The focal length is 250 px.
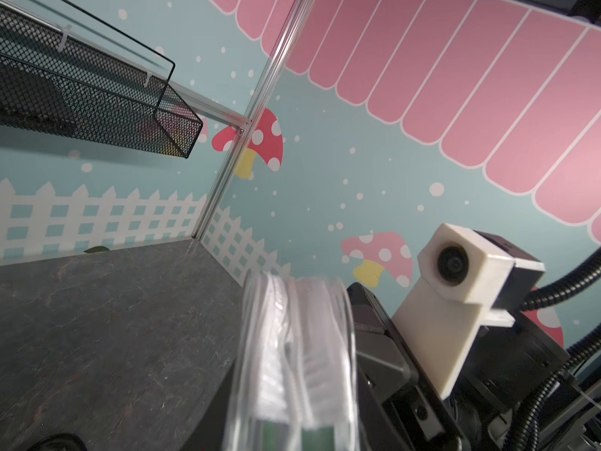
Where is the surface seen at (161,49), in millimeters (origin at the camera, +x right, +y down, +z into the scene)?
(-305, -360, 531)

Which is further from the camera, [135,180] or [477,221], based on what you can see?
[135,180]

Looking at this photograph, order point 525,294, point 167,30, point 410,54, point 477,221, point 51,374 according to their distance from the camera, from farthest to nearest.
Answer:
point 410,54 → point 477,221 → point 167,30 → point 51,374 → point 525,294

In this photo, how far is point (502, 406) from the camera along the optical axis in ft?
0.567

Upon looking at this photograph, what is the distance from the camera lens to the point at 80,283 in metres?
0.537

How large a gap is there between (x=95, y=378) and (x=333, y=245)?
0.578 meters

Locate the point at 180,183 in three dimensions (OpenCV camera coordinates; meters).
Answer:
(-0.378, -0.125, 0.775)

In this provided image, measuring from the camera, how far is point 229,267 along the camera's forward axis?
0.918m

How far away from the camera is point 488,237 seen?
0.138m

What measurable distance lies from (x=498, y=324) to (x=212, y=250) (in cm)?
92.8

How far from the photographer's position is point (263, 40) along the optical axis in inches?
28.41

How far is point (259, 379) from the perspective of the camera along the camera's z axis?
0.064 m

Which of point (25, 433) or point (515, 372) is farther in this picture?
point (25, 433)

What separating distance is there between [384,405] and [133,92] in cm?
63.9

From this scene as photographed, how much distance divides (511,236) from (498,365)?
0.507 m

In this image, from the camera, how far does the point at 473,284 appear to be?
122 millimetres

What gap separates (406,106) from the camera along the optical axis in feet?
2.096

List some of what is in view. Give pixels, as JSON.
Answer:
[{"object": "pouch", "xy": [295, 351]}]
